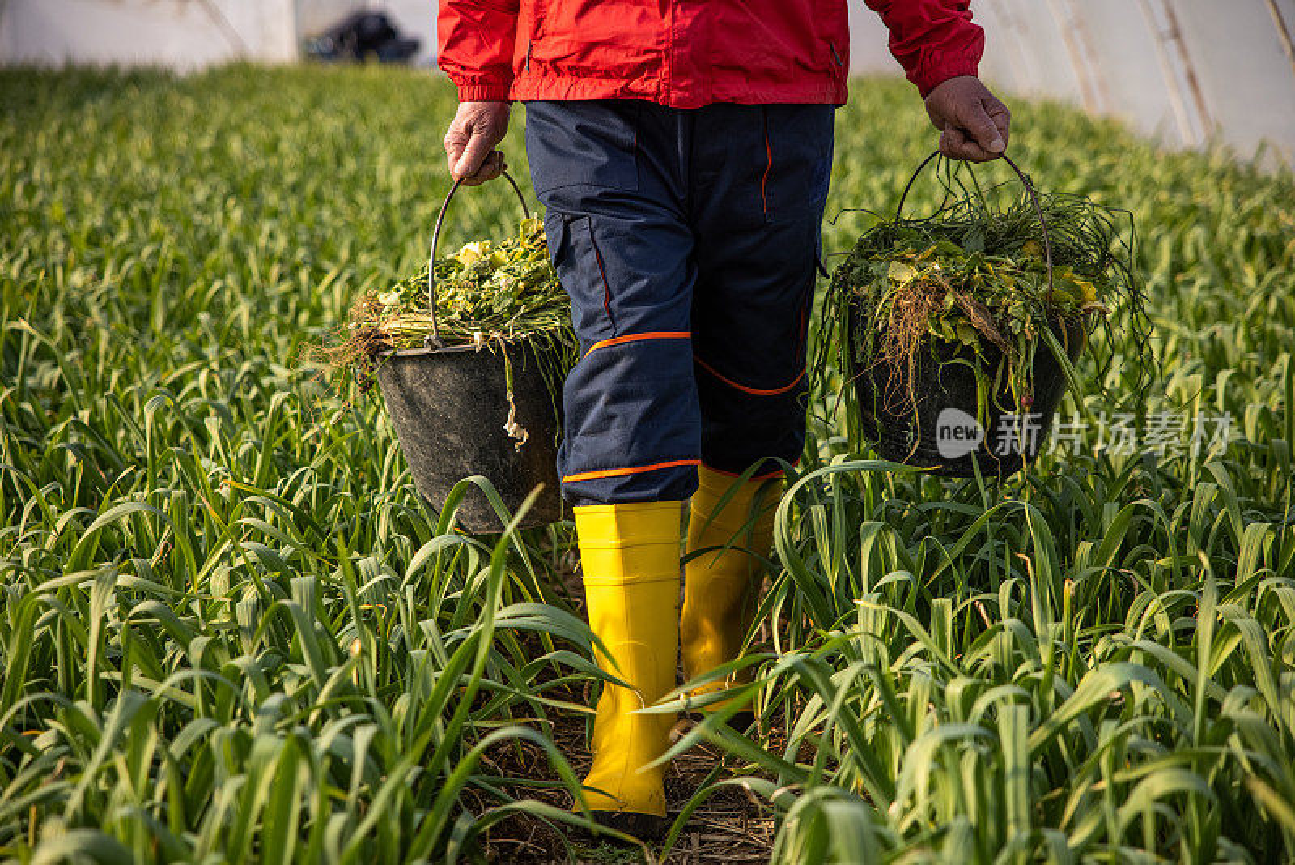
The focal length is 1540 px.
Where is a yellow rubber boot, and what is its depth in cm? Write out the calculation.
Position in the image: (635, 651)
Edges: (632, 506), (632, 833)
Span in pixels = 833 - 506 = 327 px
Physical span ≈ 36.9 cm
Depth = focal length * physical span / span in pixels = 1540 * 36.9 / 327 = 173.8 cm
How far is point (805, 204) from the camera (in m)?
1.81
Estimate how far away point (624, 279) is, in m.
1.72
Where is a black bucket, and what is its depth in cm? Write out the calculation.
Position in the image: (475, 420)
Edges: (445, 196), (523, 527)
Span in pixels = sqrt((523 - 445)^2 + (527 - 196)^2) = 340 px
Physical span ≈ 41.8 cm
Depth = focal length * physical span / span in pixels = 1540 * 41.8 / 340 = 189.3 cm
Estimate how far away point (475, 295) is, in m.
1.96
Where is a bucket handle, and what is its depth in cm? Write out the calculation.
Position in the image: (436, 242)
Edges: (423, 344), (501, 172)
Span in pixels = sqrt((501 - 423)^2 + (344 - 172)^2) = 189 px
Physical span ≈ 22.7 cm
Depth = focal length * physical span / span in pixels = 1540 * 22.7 / 189 = 185.0 cm
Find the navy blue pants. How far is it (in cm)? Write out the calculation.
Position in the image: (682, 285)
Edges: (672, 496), (688, 110)
Span in pixels = sqrt((688 - 672)^2 + (496 - 110)^2) = 386 px
Physical span ≈ 44.2 cm
Depth = focal length * physical span / span in pixels = 1540 * 44.2 / 386 = 176.3 cm
